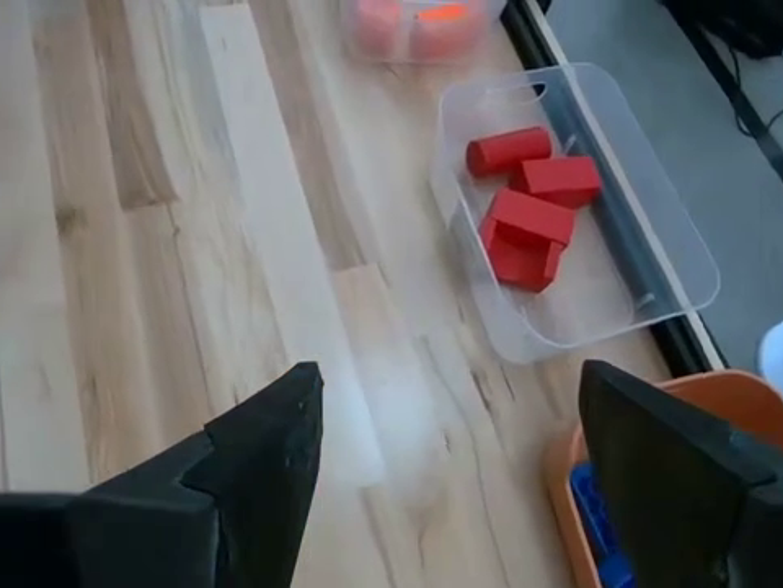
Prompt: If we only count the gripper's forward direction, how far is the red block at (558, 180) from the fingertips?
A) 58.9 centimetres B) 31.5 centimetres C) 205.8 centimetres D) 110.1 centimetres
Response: B

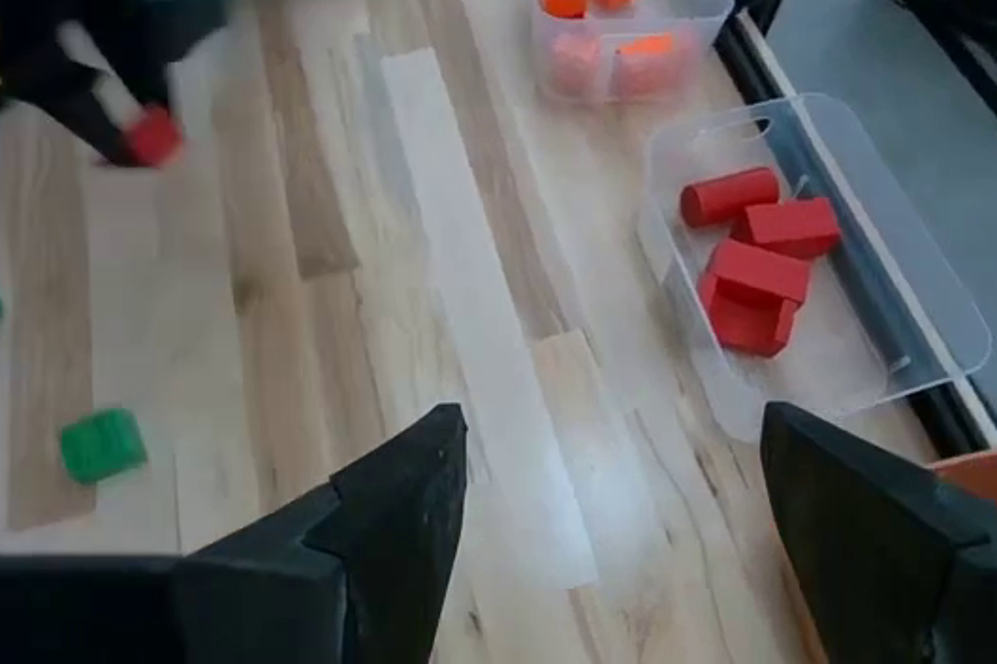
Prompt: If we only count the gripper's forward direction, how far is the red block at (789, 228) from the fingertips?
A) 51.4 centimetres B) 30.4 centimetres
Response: B

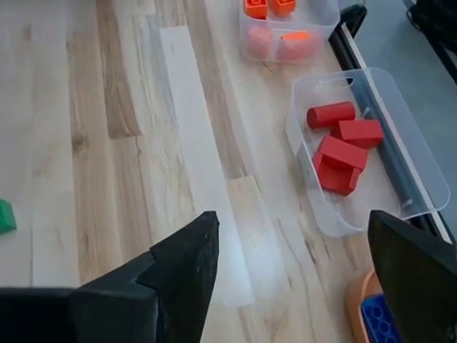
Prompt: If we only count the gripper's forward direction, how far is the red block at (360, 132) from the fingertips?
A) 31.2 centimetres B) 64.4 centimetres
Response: A

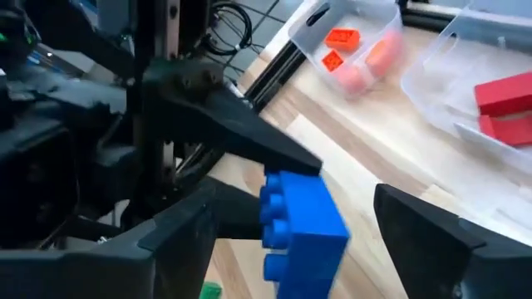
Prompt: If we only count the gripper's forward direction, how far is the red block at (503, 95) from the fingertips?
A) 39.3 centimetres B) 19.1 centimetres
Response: B

